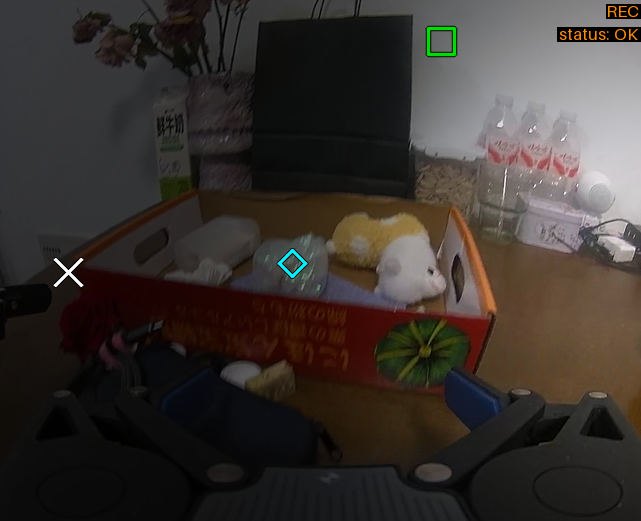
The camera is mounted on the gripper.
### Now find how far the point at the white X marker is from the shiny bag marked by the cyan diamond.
roughly 34 cm

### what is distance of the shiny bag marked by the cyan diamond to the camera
roughly 30 cm

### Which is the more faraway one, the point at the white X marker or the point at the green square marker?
the point at the green square marker

